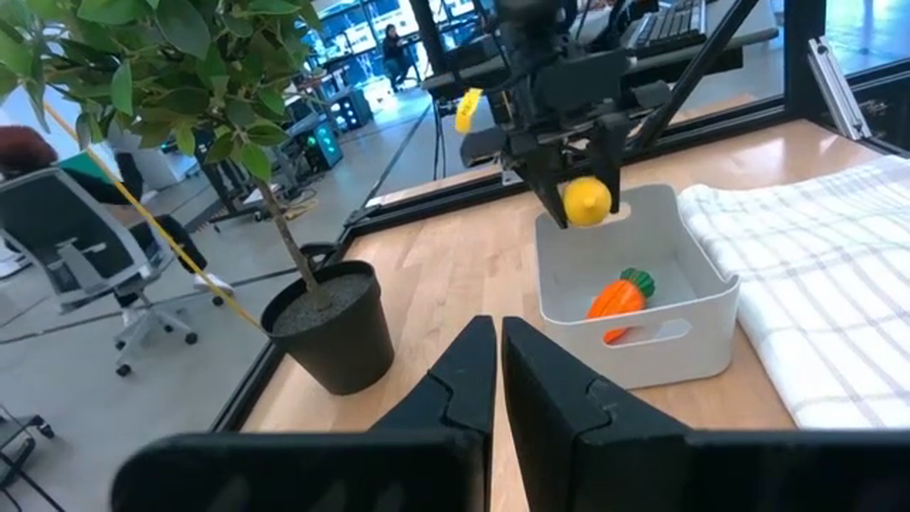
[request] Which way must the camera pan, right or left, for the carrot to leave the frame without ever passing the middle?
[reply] left
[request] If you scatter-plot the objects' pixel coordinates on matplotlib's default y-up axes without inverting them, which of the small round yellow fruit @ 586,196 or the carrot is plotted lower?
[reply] the small round yellow fruit
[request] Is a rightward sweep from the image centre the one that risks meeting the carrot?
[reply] yes
